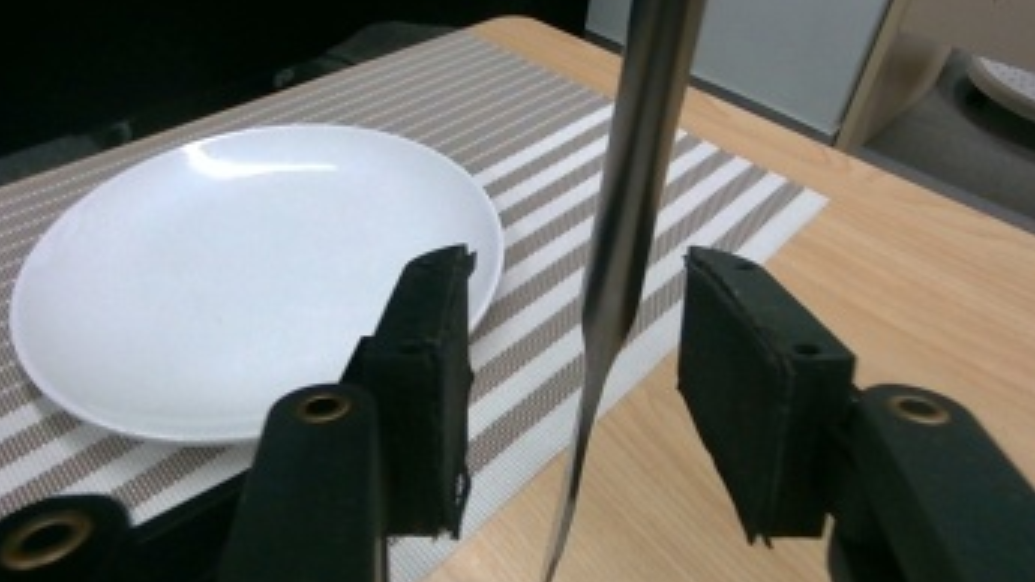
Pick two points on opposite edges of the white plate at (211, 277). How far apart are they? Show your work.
Actual size ≈ 19.7 cm
Opposite edges: (36, 384), (456, 165)
Size in pixels = sqrt((456 - 36)^2 + (384 - 165)^2) = 474 px
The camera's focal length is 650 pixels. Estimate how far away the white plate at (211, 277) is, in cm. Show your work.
Distance from the camera = focal length * actual size / size in pixels = 650 * 19.7 / 474 = 27.0 cm
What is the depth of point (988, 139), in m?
1.581
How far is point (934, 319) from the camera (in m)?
0.296
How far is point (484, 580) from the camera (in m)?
0.202
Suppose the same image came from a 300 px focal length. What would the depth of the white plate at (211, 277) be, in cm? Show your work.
Distance from the camera = focal length * actual size / size in pixels = 300 * 19.7 / 474 = 12.5 cm
